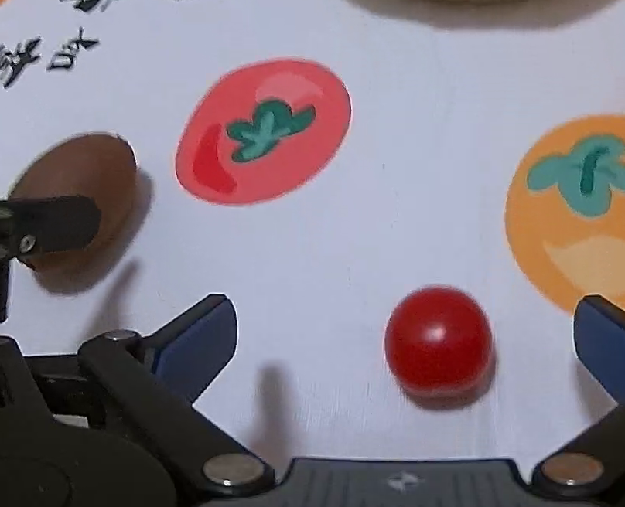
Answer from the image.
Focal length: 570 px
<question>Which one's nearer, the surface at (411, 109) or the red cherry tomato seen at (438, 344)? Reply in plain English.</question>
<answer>I'd say the red cherry tomato seen at (438, 344).</answer>
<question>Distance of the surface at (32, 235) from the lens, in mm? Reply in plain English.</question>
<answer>Depth: 160 millimetres.</answer>
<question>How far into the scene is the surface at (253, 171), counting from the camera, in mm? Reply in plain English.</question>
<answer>That's 234 millimetres.</answer>
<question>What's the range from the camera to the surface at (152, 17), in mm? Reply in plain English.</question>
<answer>I'd estimate 315 millimetres.</answer>
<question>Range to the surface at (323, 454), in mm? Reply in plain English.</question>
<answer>167 millimetres or so.</answer>
